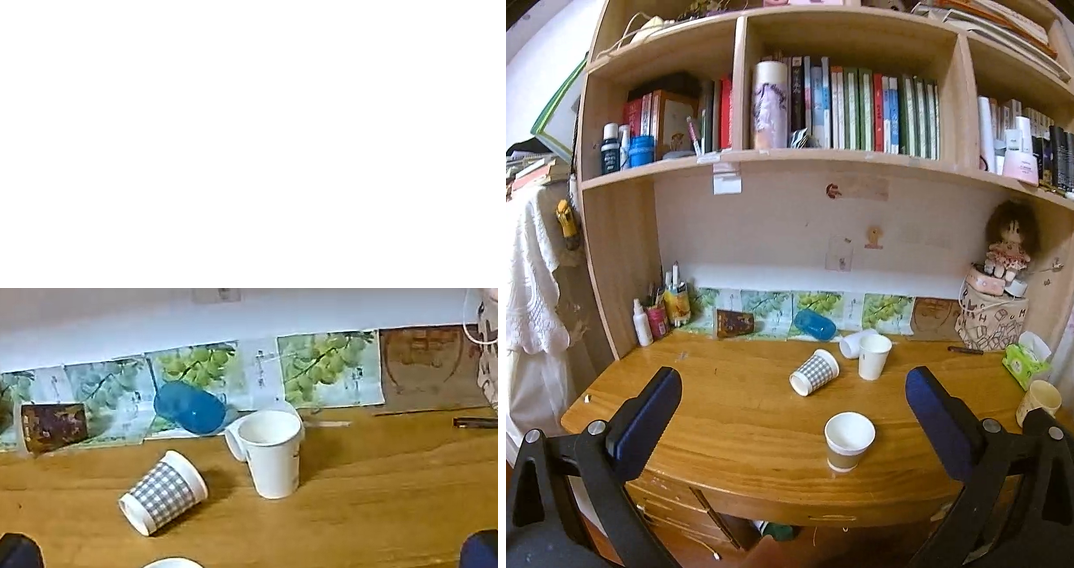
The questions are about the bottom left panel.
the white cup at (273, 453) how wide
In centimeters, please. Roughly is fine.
8 cm
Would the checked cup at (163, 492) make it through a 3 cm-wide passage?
no
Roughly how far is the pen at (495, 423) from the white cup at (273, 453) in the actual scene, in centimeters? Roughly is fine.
32 cm
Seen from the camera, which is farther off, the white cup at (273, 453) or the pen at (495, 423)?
the pen
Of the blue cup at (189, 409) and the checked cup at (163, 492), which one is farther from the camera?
the blue cup
